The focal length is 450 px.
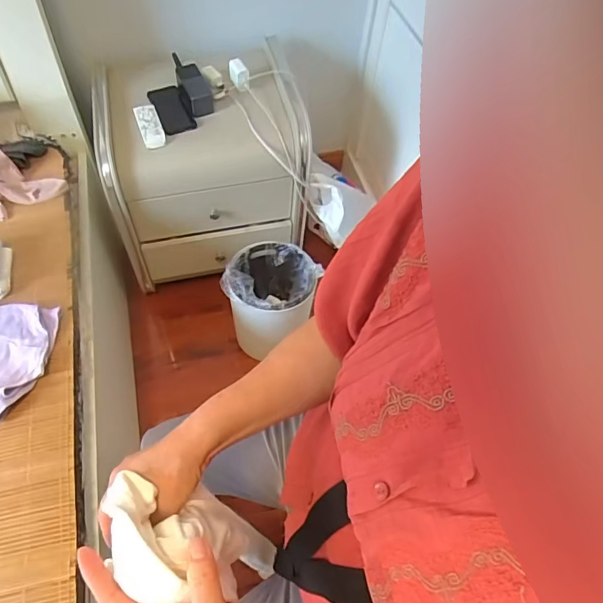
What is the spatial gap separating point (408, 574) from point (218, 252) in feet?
3.525

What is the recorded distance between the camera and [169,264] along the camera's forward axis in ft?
4.078

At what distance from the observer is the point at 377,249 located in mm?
327

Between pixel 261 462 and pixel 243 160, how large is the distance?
75.2 cm

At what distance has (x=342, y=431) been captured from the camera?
0.333m

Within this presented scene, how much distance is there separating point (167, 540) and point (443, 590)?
0.195 m

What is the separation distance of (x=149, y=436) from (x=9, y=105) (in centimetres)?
92.3

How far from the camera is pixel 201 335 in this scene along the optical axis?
4.214ft

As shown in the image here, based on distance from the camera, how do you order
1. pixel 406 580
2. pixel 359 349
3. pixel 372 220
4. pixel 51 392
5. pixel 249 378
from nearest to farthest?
pixel 406 580 < pixel 359 349 < pixel 372 220 < pixel 249 378 < pixel 51 392

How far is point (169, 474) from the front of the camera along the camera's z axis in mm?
362

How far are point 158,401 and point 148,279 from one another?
388 millimetres

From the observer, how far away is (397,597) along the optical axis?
26.1 cm

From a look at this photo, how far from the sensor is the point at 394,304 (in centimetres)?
32.5

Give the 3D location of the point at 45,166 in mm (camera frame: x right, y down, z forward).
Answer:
(-610, -319, 1046)

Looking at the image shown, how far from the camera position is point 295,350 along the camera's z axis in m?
0.437

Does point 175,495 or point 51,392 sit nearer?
point 175,495

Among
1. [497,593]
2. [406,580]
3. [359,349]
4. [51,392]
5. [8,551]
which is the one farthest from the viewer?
[51,392]

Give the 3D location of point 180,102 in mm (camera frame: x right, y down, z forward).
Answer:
(-296, -466, 1113)

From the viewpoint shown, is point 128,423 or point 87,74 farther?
point 87,74

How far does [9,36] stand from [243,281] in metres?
0.786

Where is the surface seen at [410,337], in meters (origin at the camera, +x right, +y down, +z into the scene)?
(0.067, 0.024, 0.294)

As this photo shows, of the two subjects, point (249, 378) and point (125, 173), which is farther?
point (125, 173)

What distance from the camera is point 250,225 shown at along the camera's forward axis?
1.226 metres
